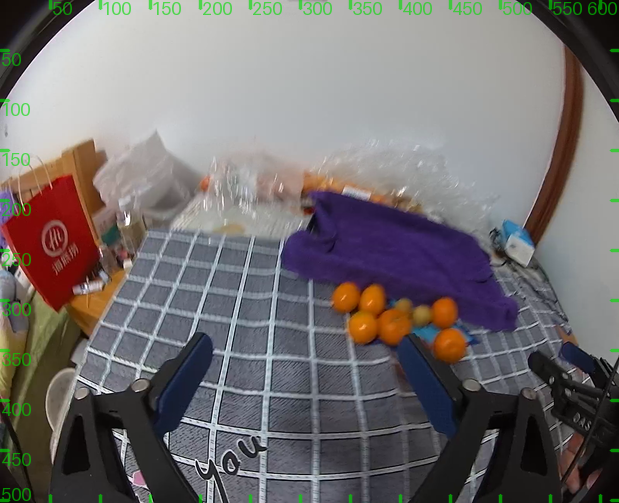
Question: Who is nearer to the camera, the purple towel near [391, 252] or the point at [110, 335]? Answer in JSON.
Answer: {"value": "point at [110, 335]"}

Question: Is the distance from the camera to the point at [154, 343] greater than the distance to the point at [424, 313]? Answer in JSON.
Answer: {"value": false}

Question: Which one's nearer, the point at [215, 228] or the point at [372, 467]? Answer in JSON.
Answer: {"value": "point at [372, 467]"}

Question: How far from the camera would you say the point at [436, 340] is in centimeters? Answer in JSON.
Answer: {"value_cm": 23.5}

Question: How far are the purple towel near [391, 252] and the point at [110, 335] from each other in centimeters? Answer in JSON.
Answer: {"value_cm": 41.7}

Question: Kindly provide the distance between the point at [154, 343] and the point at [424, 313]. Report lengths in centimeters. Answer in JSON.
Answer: {"value_cm": 31.0}

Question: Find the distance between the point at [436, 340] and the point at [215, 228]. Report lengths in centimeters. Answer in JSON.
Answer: {"value_cm": 34.4}

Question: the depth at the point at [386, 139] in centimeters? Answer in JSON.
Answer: {"value_cm": 47.4}

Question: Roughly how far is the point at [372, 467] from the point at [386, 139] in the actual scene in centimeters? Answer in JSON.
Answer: {"value_cm": 58.6}

